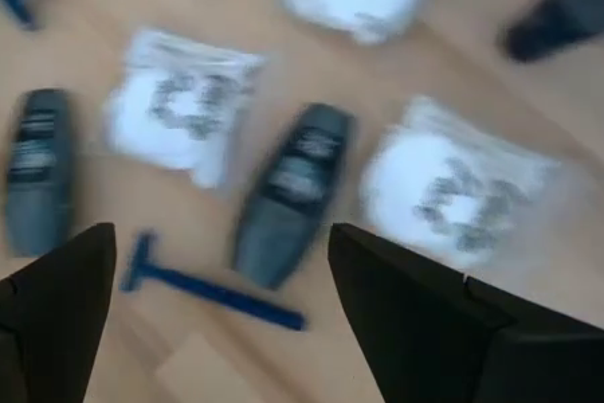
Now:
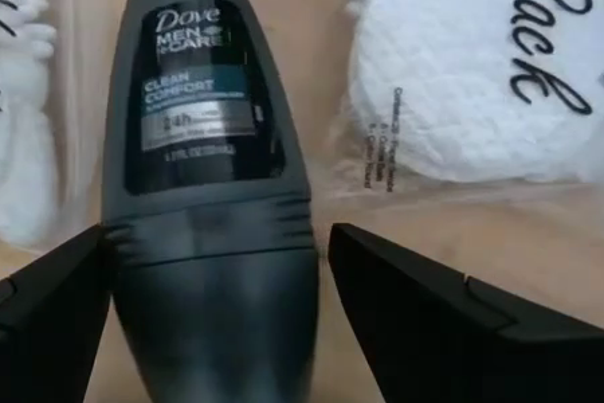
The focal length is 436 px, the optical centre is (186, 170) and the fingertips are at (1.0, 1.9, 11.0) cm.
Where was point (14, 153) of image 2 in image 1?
[213, 151]
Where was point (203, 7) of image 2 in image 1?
[330, 137]
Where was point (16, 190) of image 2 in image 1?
[208, 166]
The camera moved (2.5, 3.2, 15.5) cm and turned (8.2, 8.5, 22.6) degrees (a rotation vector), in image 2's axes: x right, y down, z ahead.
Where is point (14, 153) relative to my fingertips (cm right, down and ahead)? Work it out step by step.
In image 1: (213, 151)
Lens distortion: small
Corrected for the turn = (213, 151) rotated by (-8.2, -8.5, -22.6) degrees = (153, 216)
Disparity in x = 153 - 14 = 139 px
Pixels from centre = 153 - 186 = -33 px
Depth = (focal length * move right - pixels from centre * move ahead) / disparity = (436 * 2.5 - (-33) * 15.5) / 139 = (1090 - (-511.5)) / 139 = 1601.5 / 139 = 11.5 cm
Right of the camera = (x - centre x) * depth / focal length = (14 - 186) * 11.5 / 436 = -4.5 cm
Down from the camera = (y - centre y) * depth / focal length = (153 - 170) * 11.5 / 436 = -0.4 cm
From the fingertips = (right, down, depth) - fingertips = (-4.5, -0.4, 11.5) - (1.0, 1.9, 11.0) = (-5.5, -2.3, 0.5) cm
If I closed now, would that point be between the fingertips? no
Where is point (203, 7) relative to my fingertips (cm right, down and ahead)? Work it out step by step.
In image 1: (330, 137)
Lens distortion: small
Corrected for the turn = (330, 137) rotated by (-8.2, -8.5, -22.6) degrees = (251, 160)
Disparity in y = 160 - 7 = 153 px
Pixels from centre = 160 - 170 = -10 px
Depth = (focal length * move down - pixels from centre * move ahead) / disparity = (436 * 3.2 - (-10) * 15.5) / 153 = (1395.2 - (-155)) / 153 = 1550.2 / 153 = 10.1 cm
Right of the camera = (x - centre x) * depth / focal length = (203 - 186) * 10.1 / 436 = 0.4 cm
Down from the camera = (y - centre y) * depth / focal length = (7 - 170) * 10.1 / 436 = -3.8 cm
From the fingertips = (right, down, depth) - fingertips = (0.4, -3.8, 10.1) - (1.0, 1.9, 11.0) = (-0.6, -5.7, -0.9) cm
If I closed now, would that point be between the fingertips? no
